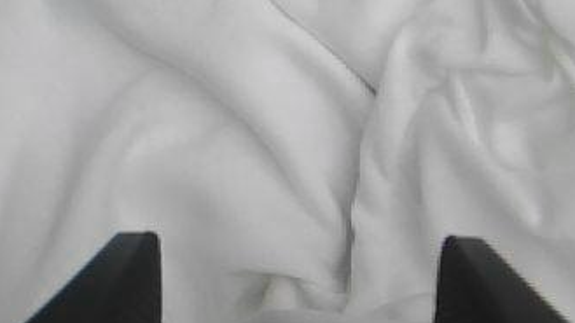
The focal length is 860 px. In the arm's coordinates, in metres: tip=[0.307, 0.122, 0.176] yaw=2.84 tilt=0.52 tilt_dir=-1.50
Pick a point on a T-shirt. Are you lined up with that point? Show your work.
T-shirt: pixel (325, 39)
Going straight down, the gripper lands at: (362, 250)
Gap right in the image ≈ -0.009 m
Gap up in the image ≈ 0.050 m
Image right, in the arm's axes = (cos(yaw), sin(yaw)) = (cos(2.84), sin(2.84)) = (-0.955, 0.297)
Image up, in the arm's axes = (-sin(yaw), cos(yaw)) = (-0.297, -0.955)
Move = gap right × image right + gap up × image up = -0.009 × (-0.955, 0.297) + 0.050 × (-0.297, -0.955) = (-0.006, -0.050) m
Target = tip + move = (0.307, 0.122) + (-0.006, -0.050) = (0.301, 0.072) m
Distance to move = √((-0.006)² + (-0.050)²) = 0.050 m
Lined up (within 0.02 m)? 0.050 ≥ 0.02, so no
